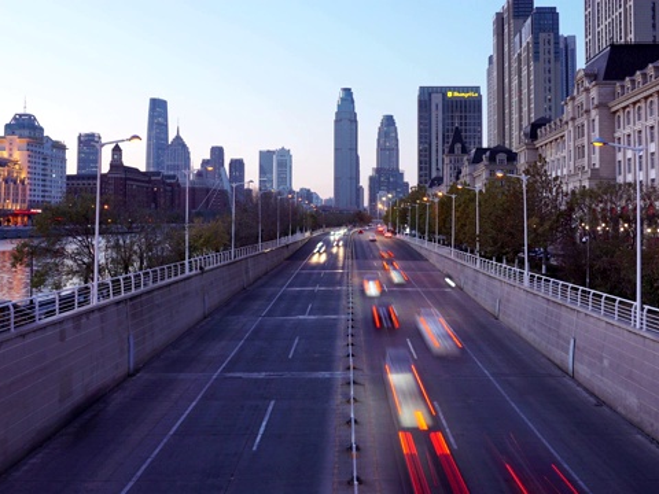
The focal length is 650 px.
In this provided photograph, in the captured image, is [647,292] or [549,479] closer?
[549,479]

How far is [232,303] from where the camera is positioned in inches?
1838

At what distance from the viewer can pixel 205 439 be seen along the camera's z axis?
18.3 meters

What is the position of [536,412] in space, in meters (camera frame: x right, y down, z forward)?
(6.60, 5.28, 20.65)

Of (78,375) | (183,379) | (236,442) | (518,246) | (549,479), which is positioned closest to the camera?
(549,479)

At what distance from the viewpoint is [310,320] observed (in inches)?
1524

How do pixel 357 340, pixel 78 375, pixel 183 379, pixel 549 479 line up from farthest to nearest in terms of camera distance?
pixel 357 340 > pixel 183 379 > pixel 78 375 > pixel 549 479

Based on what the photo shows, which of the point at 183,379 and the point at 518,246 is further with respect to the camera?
the point at 518,246

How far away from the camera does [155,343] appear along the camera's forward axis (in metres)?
30.0

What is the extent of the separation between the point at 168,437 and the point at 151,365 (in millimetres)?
9709

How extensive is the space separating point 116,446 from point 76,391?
3982 millimetres

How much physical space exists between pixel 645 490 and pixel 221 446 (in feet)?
34.6

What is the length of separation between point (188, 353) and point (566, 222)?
3535 cm

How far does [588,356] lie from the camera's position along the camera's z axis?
24.1 metres

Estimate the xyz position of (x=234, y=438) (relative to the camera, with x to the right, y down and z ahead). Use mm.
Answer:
(-2650, 5334, 18303)

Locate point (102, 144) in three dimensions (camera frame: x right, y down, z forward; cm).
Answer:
(-846, -381, 2466)

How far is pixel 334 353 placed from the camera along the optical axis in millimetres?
29447

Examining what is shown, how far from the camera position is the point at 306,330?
35.5m

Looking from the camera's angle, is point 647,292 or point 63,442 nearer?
point 63,442

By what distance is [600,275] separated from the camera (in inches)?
1774

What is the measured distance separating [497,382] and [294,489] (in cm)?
1216

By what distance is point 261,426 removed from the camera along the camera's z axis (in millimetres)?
19313

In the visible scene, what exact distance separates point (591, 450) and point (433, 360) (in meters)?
11.1
